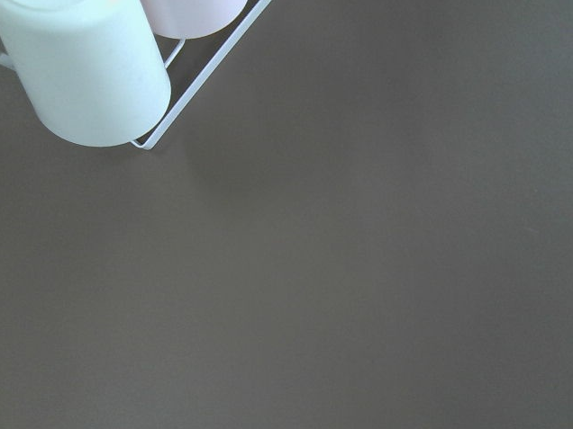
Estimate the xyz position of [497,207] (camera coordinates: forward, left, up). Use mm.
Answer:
(313, -158, 5)

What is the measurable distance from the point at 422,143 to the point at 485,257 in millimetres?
98

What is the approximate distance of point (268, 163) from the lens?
0.322 m

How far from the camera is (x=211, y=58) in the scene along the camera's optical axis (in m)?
0.321

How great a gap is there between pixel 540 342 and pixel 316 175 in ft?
0.690

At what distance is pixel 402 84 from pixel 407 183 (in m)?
0.074

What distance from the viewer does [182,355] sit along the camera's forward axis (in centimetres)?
33.2

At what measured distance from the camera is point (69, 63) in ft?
0.639

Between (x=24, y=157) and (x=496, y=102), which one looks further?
(x=24, y=157)

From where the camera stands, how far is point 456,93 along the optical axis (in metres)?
0.312

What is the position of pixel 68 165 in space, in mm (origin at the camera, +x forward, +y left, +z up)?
(332, 173, 39)

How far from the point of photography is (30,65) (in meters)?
0.196

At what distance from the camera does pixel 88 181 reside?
332mm

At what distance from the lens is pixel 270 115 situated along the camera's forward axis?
1.053 ft

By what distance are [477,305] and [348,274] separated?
99 millimetres

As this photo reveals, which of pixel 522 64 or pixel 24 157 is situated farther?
pixel 24 157

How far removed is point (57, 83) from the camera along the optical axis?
0.202 m

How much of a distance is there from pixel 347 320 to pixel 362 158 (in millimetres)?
125

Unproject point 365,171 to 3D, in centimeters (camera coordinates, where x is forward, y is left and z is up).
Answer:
(31.8, -6.0, 3.3)

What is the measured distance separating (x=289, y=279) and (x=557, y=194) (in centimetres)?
20.9
